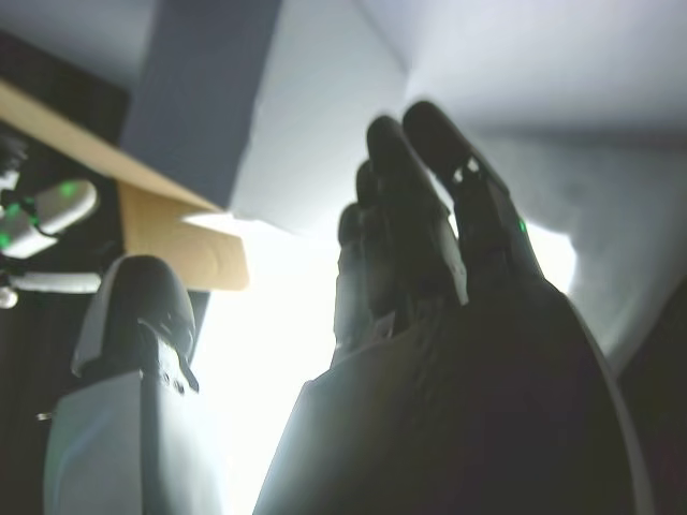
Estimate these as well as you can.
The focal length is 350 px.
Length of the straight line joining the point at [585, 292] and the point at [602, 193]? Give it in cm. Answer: approximately 9.4 cm
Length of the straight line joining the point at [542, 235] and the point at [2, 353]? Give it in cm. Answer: approximately 102.0 cm
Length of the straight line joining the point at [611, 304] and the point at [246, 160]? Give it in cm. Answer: approximately 31.0 cm
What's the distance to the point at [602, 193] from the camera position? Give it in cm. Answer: approximately 32.3 cm
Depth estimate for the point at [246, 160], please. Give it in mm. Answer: approximately 214 mm
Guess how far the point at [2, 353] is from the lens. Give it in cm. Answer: approximately 71.3 cm
